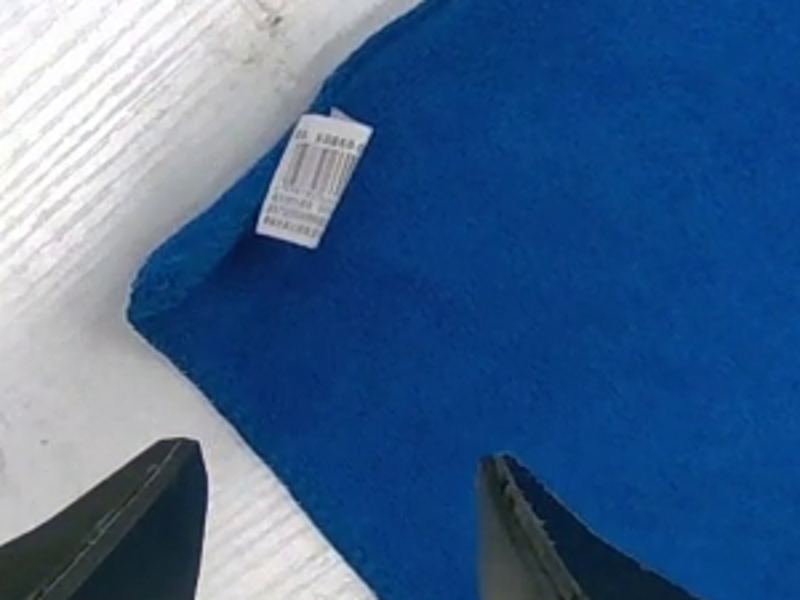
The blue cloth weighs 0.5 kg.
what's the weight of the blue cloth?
The blue cloth weighs 0.5 kg.

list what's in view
blue cloth, white barcode tag, pale wood-look surface, two gripper fingers

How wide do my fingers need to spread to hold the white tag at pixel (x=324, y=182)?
14 mm, roughly.

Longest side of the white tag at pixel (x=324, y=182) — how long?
Roughly 28 mm at its longest.

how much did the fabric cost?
can't tell from the photo

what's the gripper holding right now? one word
nothing

